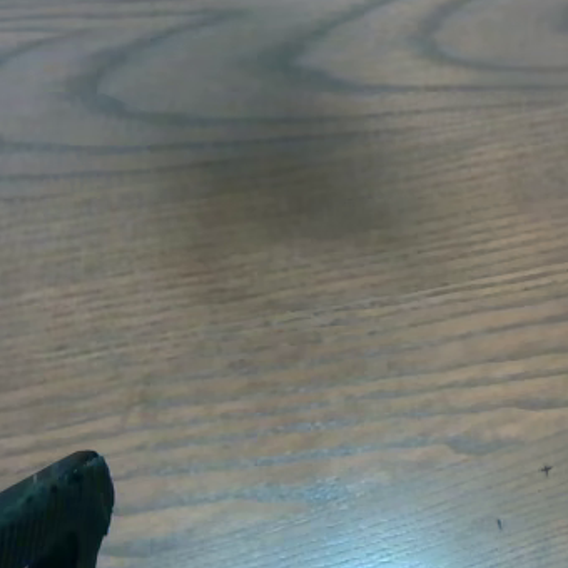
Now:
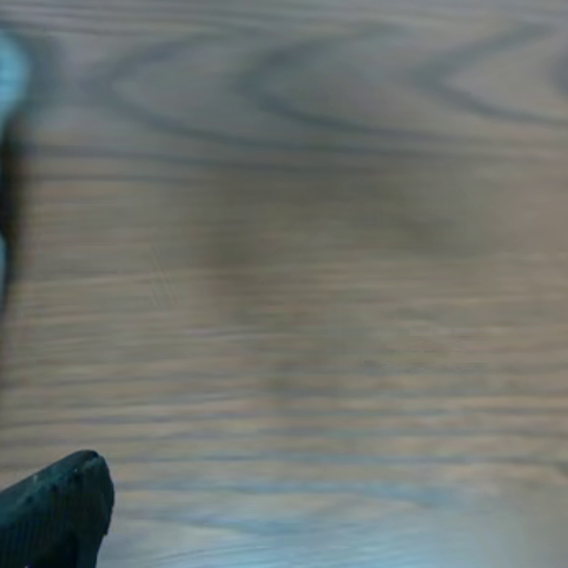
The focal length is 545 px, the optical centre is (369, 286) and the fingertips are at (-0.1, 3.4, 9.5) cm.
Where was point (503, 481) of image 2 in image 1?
[394, 467]
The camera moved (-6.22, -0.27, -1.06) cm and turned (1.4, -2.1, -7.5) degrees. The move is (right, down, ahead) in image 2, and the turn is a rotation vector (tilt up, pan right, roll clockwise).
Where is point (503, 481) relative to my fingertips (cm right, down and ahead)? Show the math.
Same point in image 1: (394, 467)
Lens distortion: small
Without the rotation = (394, 467) rotated by (-1.4, 2.1, 7.5) degrees = (389, 485)
Parallax in x = 389 − 503 = -114 px
Pixels from centre = 389 − 369 = 20 px
Depth = (focal length × move right − pixels from centre × move ahead) / parallax = (545 × (-6.22) − 20 × (-1.06)) / (-114) = (-3389.9 − (-21.2)) / (-114) = -3368.7 / (-114) = 29.5 cm
Right of the camera = (x − centre x) × depth / focal length = (503 − 369) × 29.5 / 545 = 7.3 cm
Down from the camera = (y − centre y) × depth / focal length = (481 − 286) × 29.5 / 545 = 10.6 cm
From the fingertips = (right, down, depth) − fingertips = (7.3, 10.6, 29.5) − (-0.1, 3.4, 9.5) = (7.4, 7.2, 20.0) cm
Between the fingers? no
